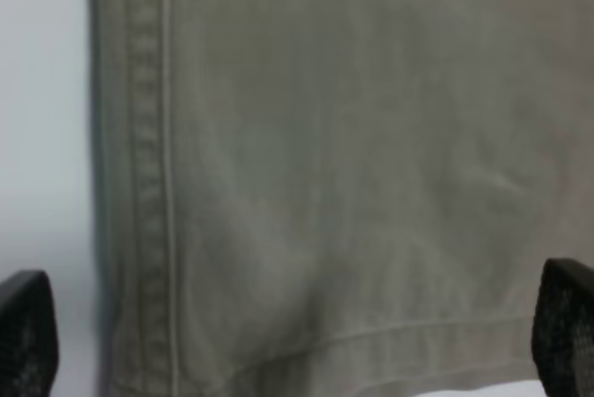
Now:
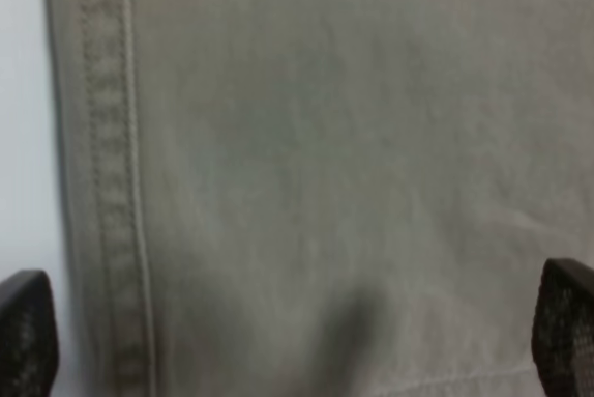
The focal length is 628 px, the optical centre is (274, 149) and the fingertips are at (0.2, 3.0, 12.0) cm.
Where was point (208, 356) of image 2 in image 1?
[220, 285]
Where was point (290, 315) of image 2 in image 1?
[293, 256]
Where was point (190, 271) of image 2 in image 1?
[209, 208]
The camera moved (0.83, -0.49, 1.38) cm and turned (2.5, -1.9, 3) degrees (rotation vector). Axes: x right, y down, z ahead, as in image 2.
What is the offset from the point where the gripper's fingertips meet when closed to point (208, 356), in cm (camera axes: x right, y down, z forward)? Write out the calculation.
Match in image 1: (220, 285)
Lens distortion: small
With the camera's turn undone = (220, 285) rotated by (-2.5, 1.9, -3) degrees = (248, 316)
Disparity in x = 248 - 208 = 40 px
Pixels from centre = 248 - 274 = -26 px
Depth = (focal length * move right - pixels from centre * move ahead) / disparity = (628 * 0.83 - (-26) * 1.38) / 40 = (521.24 - (-35.88)) / 40 = 557.12 / 40 = 13.9 cm
Right of the camera = (x - centre x) * depth / focal length = (208 - 274) * 13.9 / 628 = -1.5 cm
Down from the camera = (y - centre y) * depth / focal length = (356 - 149) * 13.9 / 628 = 4.6 cm
From the fingertips = (right, down, depth) - fingertips = (-1.5, 4.6, 13.9) - (0.2, 3.0, 12.0) = (-1.7, 1.6, 1.9) cm
Between the fingers? no
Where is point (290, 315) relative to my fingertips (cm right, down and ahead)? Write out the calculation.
Match in image 1: (293, 256)
Lens distortion: small
With the camera's turn undone = (293, 256) rotated by (-2.5, 1.9, -3) degrees = (320, 283)
Disparity in y = 283 - 315 = -32 px
Pixels from centre = 283 - 149 = 134 px
Depth = (focal length * move down - pixels from centre * move ahead) / disparity = (628 * (-0.49) - 134 * 1.38) / (-32) = (-307.72 - 184.92) / (-32) = -492.64 / (-32) = 15.4 cm
Right of the camera = (x - centre x) * depth / focal length = (290 - 274) * 15.4 / 628 = 0.4 cm
Down from the camera = (y - centre y) * depth / focal length = (315 - 149) * 15.4 / 628 = 4.1 cm
From the fingertips = (right, down, depth) - fingertips = (0.4, 4.1, 15.4) - (0.2, 3.0, 12.0) = (0.2, 1.1, 3.4) cm
Between the fingers? no
